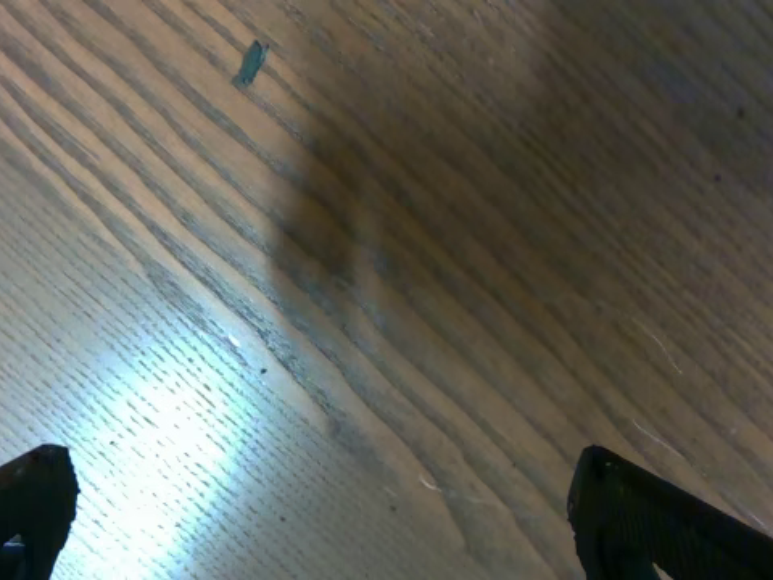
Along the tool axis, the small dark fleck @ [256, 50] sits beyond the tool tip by 10.9 cm.
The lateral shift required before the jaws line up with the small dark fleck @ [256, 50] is 1.7 cm left.
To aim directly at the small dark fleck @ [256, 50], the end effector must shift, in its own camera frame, up.
